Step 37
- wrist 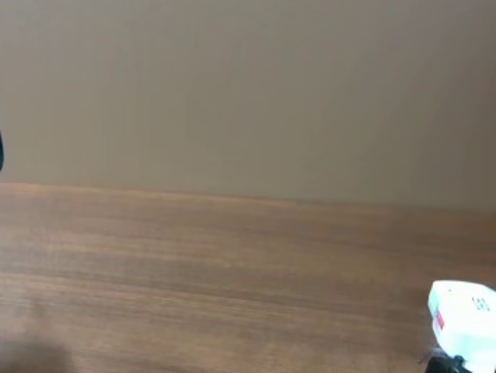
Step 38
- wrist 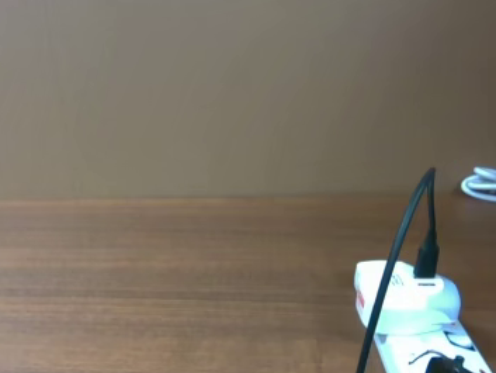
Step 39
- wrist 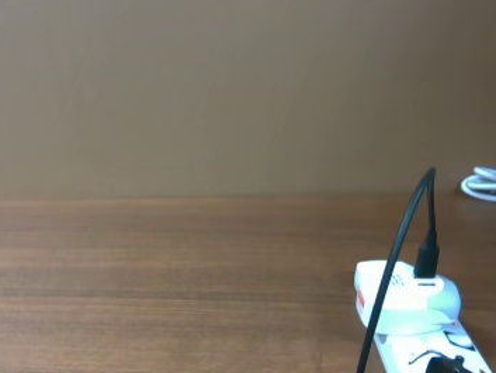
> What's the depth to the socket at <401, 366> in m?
0.319 m
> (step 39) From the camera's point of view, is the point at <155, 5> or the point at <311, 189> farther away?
The point at <311, 189>
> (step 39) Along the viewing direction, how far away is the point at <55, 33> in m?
0.546 m
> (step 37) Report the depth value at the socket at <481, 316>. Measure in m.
0.327 m
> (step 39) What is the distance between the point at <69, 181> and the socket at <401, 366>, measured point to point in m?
0.488 m
